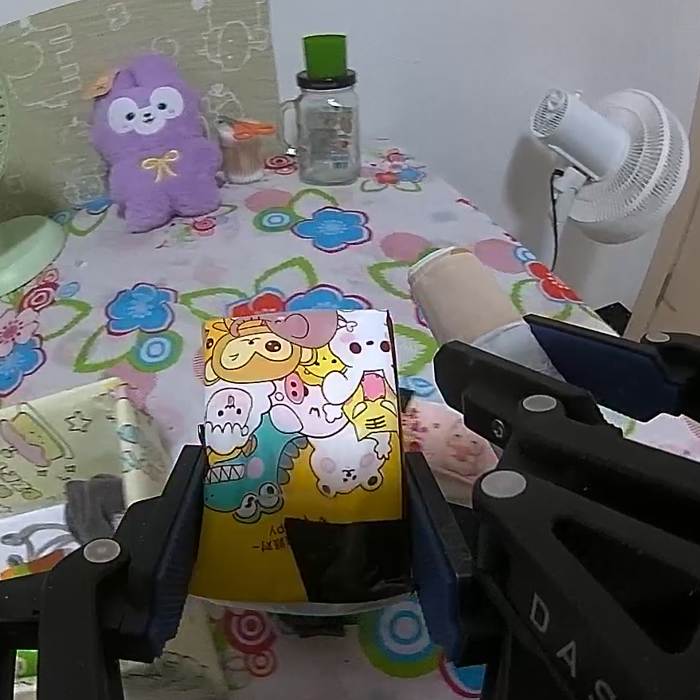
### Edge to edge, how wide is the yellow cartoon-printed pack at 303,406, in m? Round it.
Close to 0.04 m.

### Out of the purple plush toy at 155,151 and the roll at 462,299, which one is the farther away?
The purple plush toy is further.

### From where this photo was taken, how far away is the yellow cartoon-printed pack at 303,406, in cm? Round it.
That's 11 cm.

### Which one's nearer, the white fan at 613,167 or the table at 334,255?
The table is the nearer one.

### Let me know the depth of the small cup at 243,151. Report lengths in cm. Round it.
Maybe 60 cm.

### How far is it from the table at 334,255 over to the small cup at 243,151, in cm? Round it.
Just about 22 cm.

